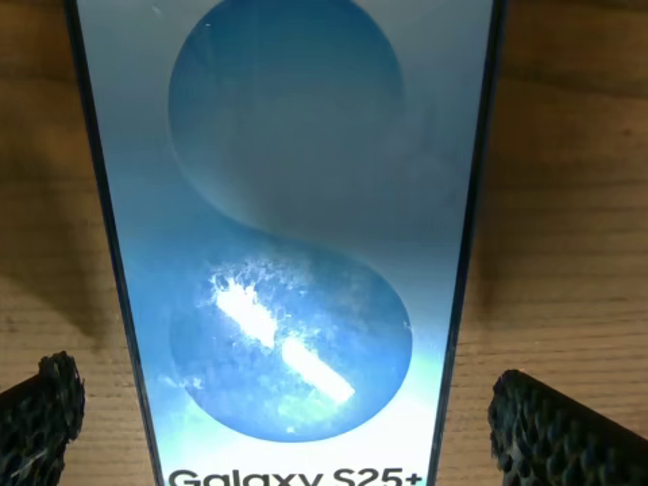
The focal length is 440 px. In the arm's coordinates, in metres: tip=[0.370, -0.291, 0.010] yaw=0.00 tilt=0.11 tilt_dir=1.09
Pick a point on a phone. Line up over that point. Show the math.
Phone: pixel (286, 114)
Where the gripper would land: (279, 378)
Offset right in the picture ≈ 0.002 m
Offset up in the picture ≈ 0.059 m
Picture right, in the arm's axes = (cos(yaw), sin(yaw)) = (cos(0.00), sin(0.00)) = (1.000, 0.000)
Picture up, in the arm's axes = (-sin(yaw), cos(yaw)) = (0.000, 1.000)
Move = offset right · picture right + offset up · picture up = 0.002 · (1.000, 0.000) + 0.059 · (0.000, 1.000) = (0.002, 0.059) m
Target = tip + move = (0.370, -0.291) + (0.002, 0.059) = (0.372, -0.232) m
Length of the move = √(0.002² + 0.059²) = 0.059 m
Lined up before the move (within 0.02 m)? 0.059 ≥ 0.02, so no
